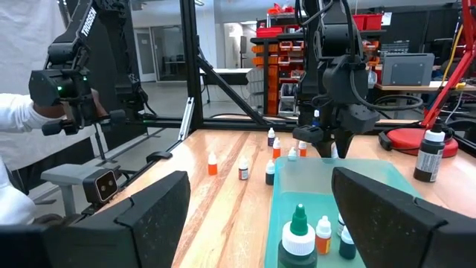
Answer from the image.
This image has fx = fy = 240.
Q1. Tell me how much farther the gripper must advance to line up with the white cap at column 268, row 167. Tell me briefly.
A1. Estimated 12.2 inches.

Q2. Would the gripper have to move left or right to meet the white cap at column 268, row 167? Tell me briefly.
A2. Right!

Q3. In this image, how far are the gripper's fingertips from the small orange bottle at column 212, row 157? Tell me briefly.
A3. About 15.7 inches.

